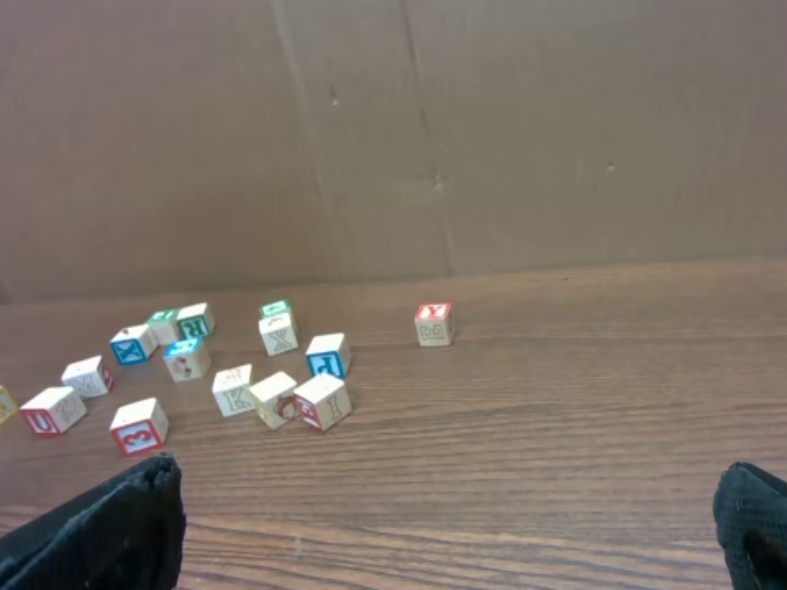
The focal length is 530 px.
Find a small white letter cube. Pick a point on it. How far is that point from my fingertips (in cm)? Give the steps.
Where the fingertips would meet: at (461, 487), depth ≈ 9.5 cm
Small white letter cube: at (272, 392), depth ≈ 42.5 cm
Forward = object depth − fingertip depth = 42.5 − 9.5 = 33.0 cm
Right of the fingertips ≈ -15.2 cm
Down from the fingertips ≈ 4.5 cm
Total distance = √(forward² + right² + down²) = √(33.0² + (-15.2)² + 4.5²) = 36.6 cm
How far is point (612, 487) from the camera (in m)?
0.324
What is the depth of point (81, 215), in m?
0.772
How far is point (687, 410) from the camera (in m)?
0.375
